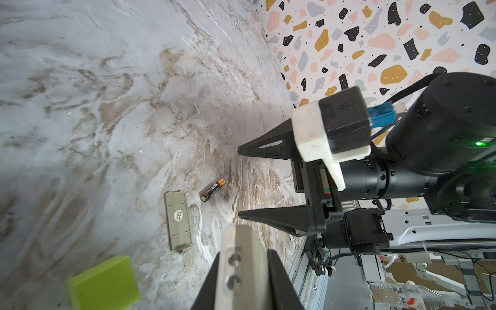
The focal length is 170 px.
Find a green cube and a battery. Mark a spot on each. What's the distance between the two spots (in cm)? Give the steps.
Green cube: pixel (104, 287), depth ≈ 11.1 cm
Battery: pixel (205, 196), depth ≈ 21.7 cm
Gap in the image plane ≈ 5.4 cm
Depth gap = 21.7 − 11.1 = 10.6 cm
Total distance = √(gap in the image plane² + depth gap²) = √(5.4² + 10.6²) = 11.9 cm
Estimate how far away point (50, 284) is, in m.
0.113
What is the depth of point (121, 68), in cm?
19.2
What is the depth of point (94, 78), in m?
0.168
